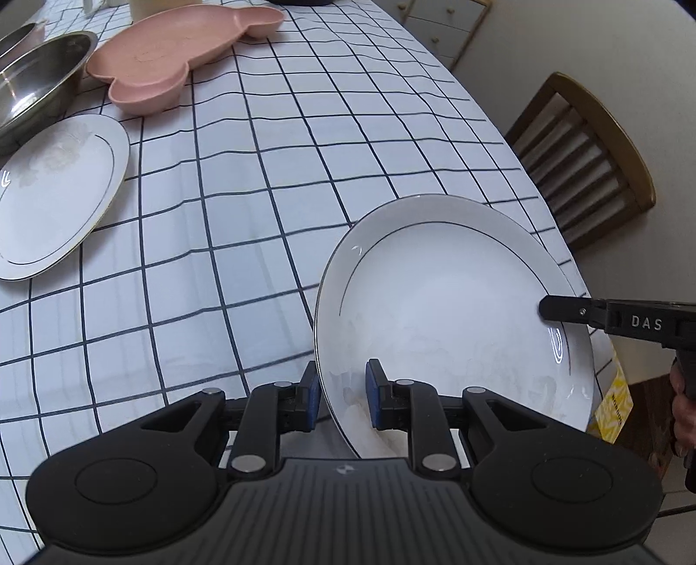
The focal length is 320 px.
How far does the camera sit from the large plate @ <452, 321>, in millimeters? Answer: 188 millimeters.
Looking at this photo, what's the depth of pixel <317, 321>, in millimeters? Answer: Maybe 145 millimeters.
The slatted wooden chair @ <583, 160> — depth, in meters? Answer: Maybe 0.68 meters.
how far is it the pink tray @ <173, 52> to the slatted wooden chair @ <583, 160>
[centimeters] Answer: Close to 96 centimeters.
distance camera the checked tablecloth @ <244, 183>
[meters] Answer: 0.21 meters from the camera.
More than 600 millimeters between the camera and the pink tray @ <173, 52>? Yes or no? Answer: no
